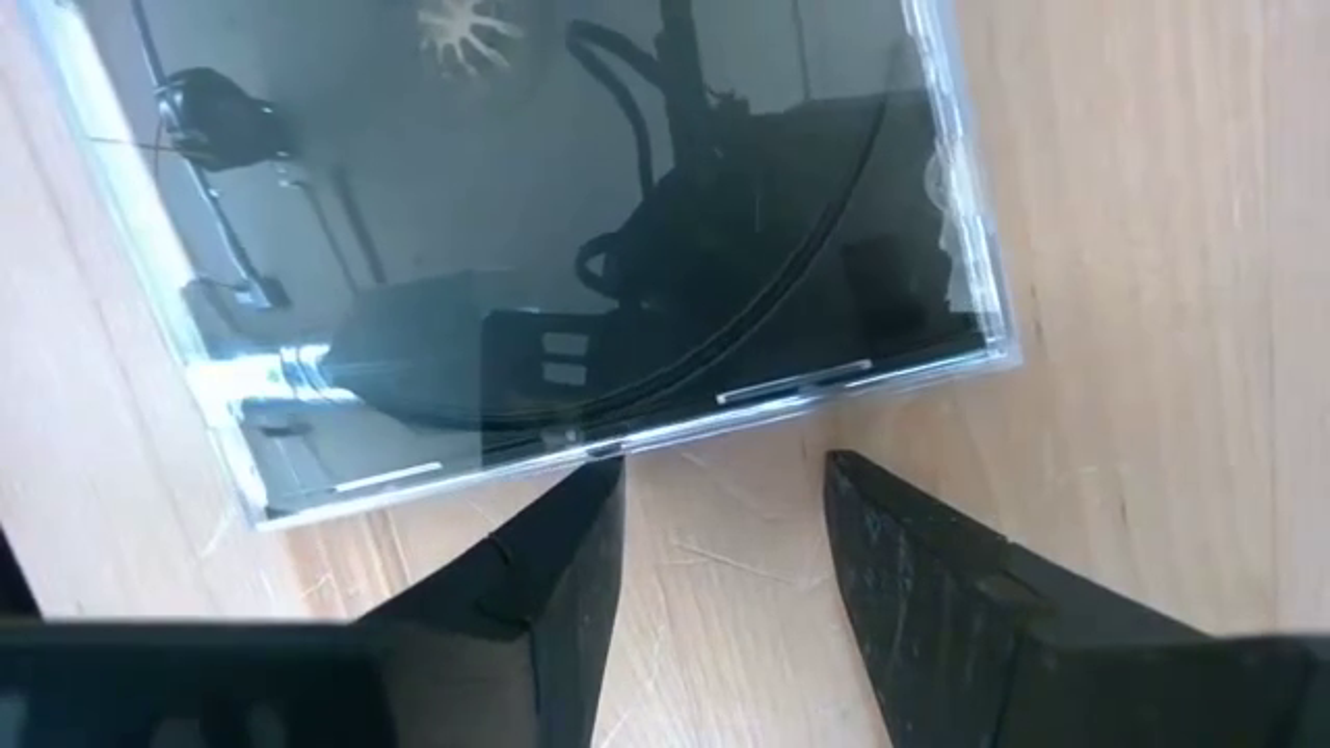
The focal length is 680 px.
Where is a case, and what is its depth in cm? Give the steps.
Pixel: (543, 231)
Edge pixels: (137, 267), (967, 107)
Span in pixels = sqrt((967 - 137)^2 + (267 - 107)^2) = 845 px
Actual span ≈ 13.4 cm
Depth = focal length * actual span / span in pixels = 680 * 13.4 / 845 = 10.8 cm
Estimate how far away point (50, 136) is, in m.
0.109
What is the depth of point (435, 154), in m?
0.103
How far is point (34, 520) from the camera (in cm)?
13.0
